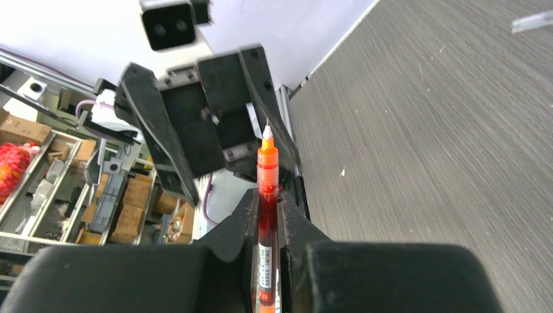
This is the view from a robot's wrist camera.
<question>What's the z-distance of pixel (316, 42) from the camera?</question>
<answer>About 0.746 m.</answer>
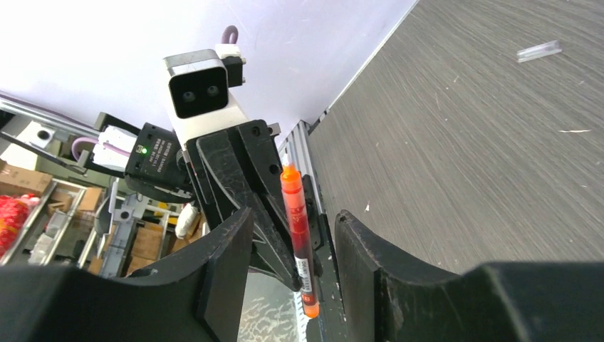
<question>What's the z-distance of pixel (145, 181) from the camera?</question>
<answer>About 0.278 m.</answer>
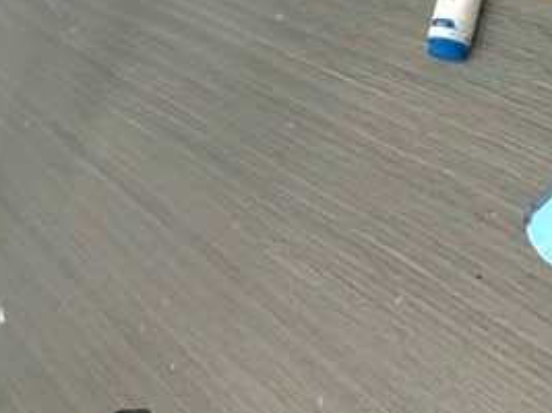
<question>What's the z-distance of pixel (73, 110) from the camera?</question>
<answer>About 0.553 m.</answer>
